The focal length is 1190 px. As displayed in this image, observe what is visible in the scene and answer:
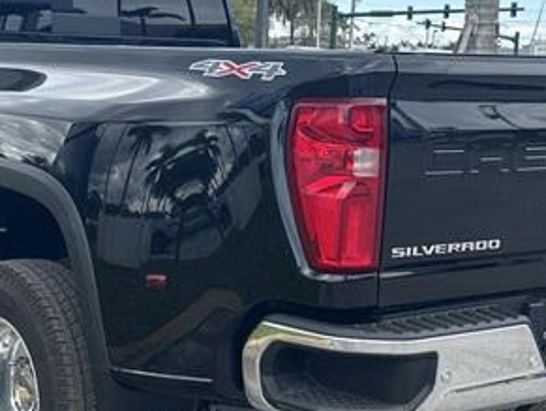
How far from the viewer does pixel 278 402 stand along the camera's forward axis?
3.05 metres

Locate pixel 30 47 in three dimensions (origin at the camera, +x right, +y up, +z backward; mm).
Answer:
(-791, 516, -3878)

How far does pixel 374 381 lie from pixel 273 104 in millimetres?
742

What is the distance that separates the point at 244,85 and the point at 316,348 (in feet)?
2.27

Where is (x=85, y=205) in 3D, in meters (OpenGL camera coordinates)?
(-0.54, 0.00, -3.38)

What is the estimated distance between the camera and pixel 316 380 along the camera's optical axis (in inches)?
123

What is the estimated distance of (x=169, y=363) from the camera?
3.27 metres

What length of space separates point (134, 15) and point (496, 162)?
9.02ft

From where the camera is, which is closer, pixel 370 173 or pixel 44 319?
pixel 370 173

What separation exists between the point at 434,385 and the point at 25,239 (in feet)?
5.81

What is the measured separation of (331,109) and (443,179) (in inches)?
15.1

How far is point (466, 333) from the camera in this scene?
10.1ft

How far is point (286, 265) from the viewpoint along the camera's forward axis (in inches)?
118

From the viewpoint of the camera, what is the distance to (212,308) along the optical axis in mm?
3163

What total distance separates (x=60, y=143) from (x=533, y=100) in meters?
1.35

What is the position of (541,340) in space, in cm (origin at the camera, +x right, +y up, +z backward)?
(76, -38, -343)

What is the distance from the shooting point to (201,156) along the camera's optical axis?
3.12 m

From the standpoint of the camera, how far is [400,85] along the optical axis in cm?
301

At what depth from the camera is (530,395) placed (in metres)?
3.26
